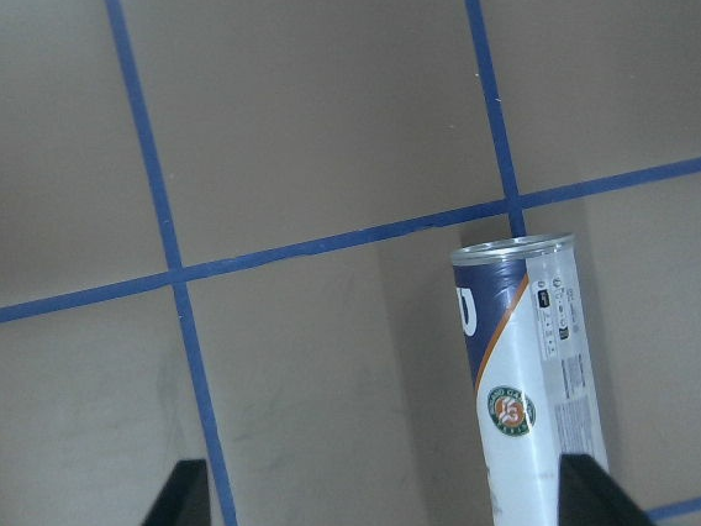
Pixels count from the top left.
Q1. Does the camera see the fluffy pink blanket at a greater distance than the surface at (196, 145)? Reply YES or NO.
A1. I can't tell, because I don't see any fluffy pink blanket.

Q2. Say how far the surface at (216, 189) is from the surface at (599, 163). Measure in inches. Reply in plain English.
A2. About 10.3 inches.

Q3. Give me the range from the camera to the tennis ball bucket. Measure in inches. Reply in plain English.
A3. I'd say 13.1 inches.

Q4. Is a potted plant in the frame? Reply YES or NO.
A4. NO

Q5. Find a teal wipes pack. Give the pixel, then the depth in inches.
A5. No teal wipes pack in view, so I can't say.

